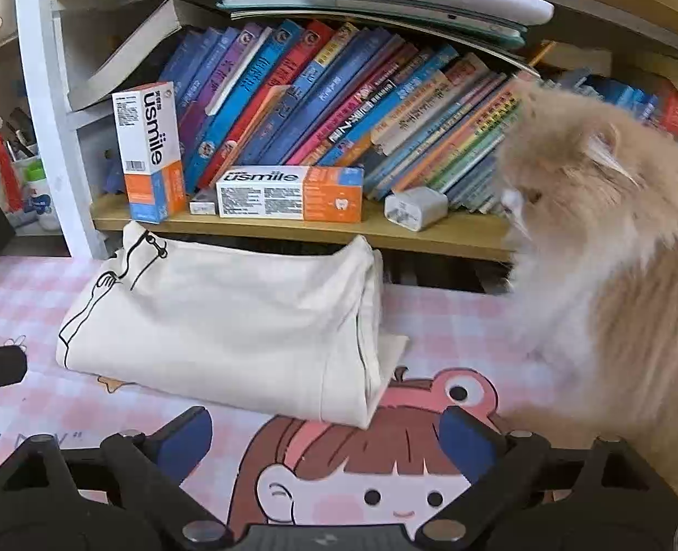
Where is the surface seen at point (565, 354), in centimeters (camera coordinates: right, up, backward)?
(15.1, -4.9, -23.9)

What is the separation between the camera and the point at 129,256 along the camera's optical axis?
0.322m

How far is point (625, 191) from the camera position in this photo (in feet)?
0.612

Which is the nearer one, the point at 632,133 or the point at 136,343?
the point at 632,133

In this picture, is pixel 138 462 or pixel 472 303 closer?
pixel 138 462

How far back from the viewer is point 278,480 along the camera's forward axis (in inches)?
8.55

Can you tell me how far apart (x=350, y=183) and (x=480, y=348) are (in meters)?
0.191

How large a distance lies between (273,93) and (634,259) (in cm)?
33.4

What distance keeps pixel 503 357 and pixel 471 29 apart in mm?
270

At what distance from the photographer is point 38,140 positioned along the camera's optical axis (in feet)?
1.127

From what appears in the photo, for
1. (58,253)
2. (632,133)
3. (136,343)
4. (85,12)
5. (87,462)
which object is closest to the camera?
(87,462)

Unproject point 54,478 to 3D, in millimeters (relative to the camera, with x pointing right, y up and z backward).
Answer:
(-53, -37, -56)

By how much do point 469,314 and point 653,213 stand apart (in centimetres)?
19.6

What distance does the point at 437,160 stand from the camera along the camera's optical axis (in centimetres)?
41.1

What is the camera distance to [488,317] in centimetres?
34.7

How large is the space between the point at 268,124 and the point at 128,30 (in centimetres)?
29.4

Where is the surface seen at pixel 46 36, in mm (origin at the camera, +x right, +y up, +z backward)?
(-290, 254, -284)

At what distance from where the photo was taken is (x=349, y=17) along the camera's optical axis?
320mm

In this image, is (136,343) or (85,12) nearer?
(136,343)

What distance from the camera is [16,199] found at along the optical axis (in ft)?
1.405

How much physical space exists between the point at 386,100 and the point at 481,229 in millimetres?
160

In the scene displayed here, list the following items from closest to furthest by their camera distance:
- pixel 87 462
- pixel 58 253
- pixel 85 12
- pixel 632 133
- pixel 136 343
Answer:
pixel 87 462 → pixel 632 133 → pixel 136 343 → pixel 85 12 → pixel 58 253

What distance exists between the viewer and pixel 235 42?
1.201 ft
